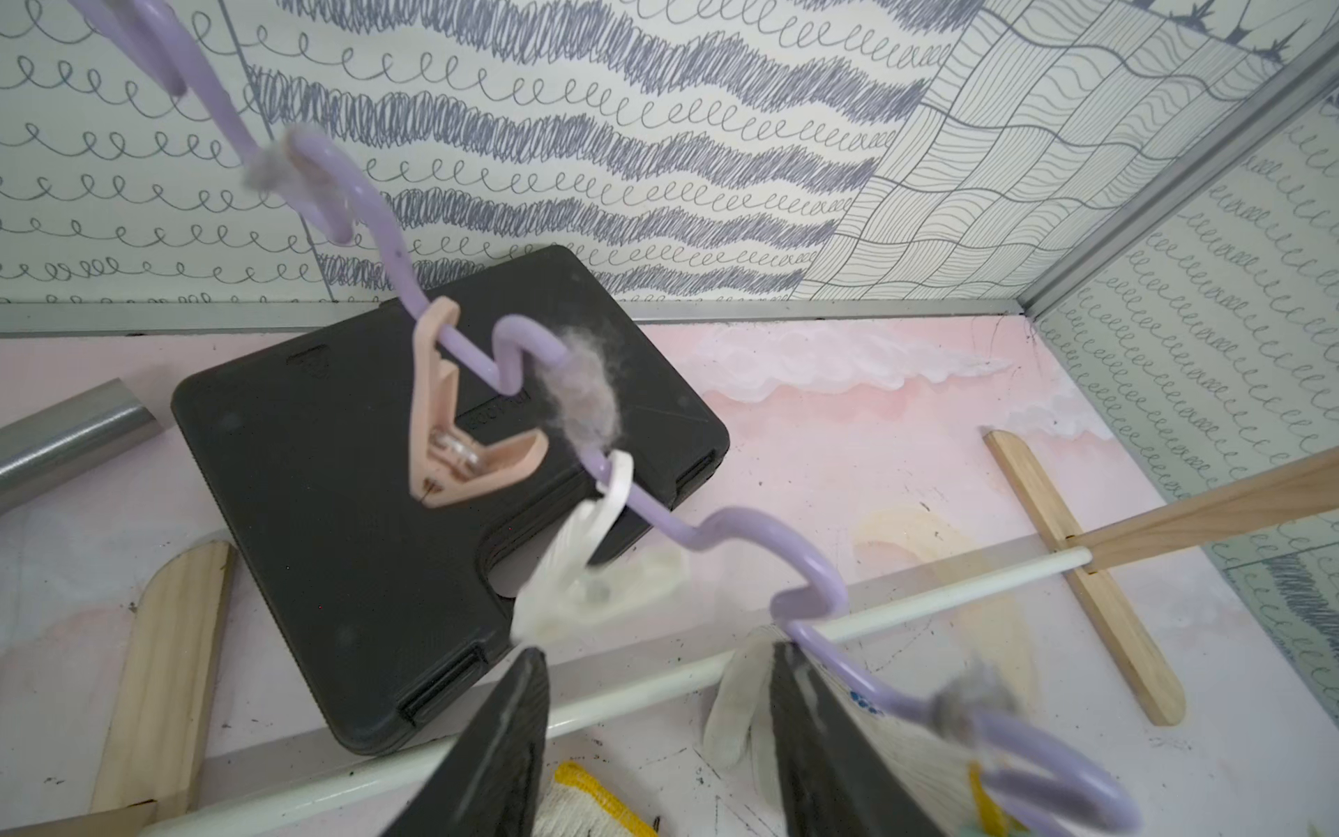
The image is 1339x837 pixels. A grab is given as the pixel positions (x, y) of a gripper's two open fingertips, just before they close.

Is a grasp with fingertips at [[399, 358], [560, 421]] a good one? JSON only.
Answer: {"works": true}

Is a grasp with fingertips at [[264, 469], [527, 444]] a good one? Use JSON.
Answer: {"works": false, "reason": "slips"}

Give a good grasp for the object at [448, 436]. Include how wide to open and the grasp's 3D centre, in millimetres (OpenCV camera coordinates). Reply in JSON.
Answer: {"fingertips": [[372, 381], [615, 395]], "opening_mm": 89, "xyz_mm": [-61, -7, 184]}

